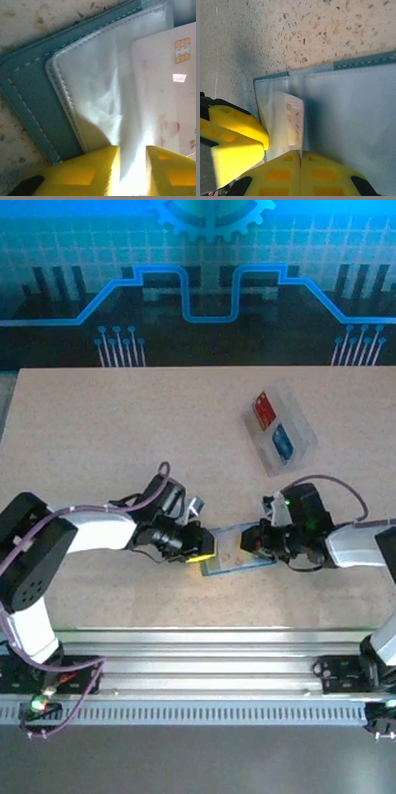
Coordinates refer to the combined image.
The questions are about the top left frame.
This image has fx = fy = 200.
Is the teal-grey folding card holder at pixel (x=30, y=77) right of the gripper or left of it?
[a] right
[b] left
b
